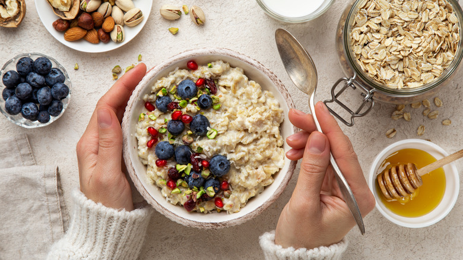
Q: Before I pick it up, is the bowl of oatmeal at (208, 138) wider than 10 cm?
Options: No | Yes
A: Yes
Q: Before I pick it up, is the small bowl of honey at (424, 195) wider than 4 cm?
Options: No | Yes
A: Yes
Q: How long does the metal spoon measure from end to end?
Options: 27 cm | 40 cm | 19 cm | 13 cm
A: 19 cm
